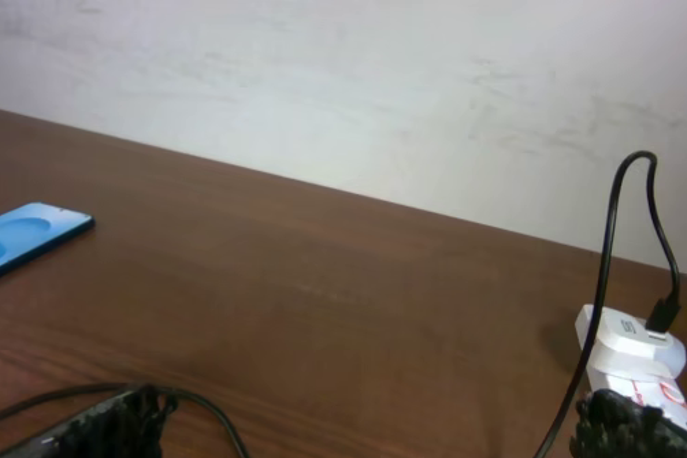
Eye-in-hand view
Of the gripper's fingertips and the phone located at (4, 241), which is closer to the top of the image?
the phone located at (4, 241)
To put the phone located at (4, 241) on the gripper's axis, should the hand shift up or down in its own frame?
down
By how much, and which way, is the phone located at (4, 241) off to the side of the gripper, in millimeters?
332 mm left
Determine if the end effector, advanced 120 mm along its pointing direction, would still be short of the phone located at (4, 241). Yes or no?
yes
